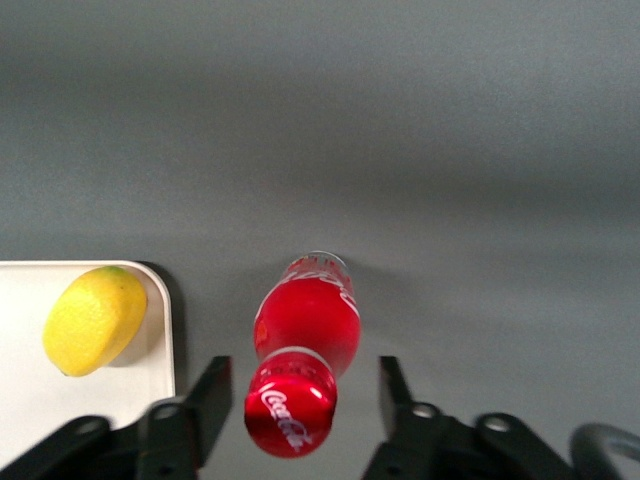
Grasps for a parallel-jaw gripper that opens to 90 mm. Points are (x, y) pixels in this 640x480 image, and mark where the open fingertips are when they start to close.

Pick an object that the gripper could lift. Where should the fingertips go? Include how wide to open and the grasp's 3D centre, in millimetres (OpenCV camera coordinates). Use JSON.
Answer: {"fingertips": [[228, 357], [364, 381]], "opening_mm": 47, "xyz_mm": [-10, 44, 132]}

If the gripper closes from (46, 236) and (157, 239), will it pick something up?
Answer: No

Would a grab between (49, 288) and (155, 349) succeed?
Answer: Yes

